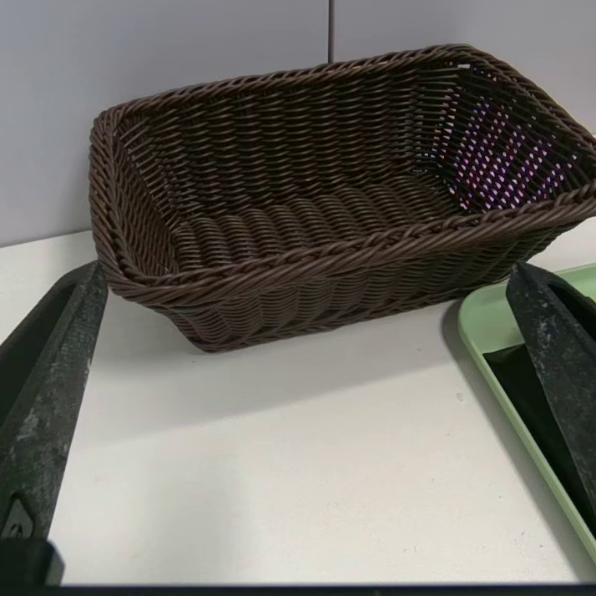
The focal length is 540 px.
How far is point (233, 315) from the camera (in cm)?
31.2
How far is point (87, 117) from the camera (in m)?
0.39
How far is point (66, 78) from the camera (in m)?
0.37
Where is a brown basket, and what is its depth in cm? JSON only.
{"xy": [317, 196], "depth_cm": 44.5}
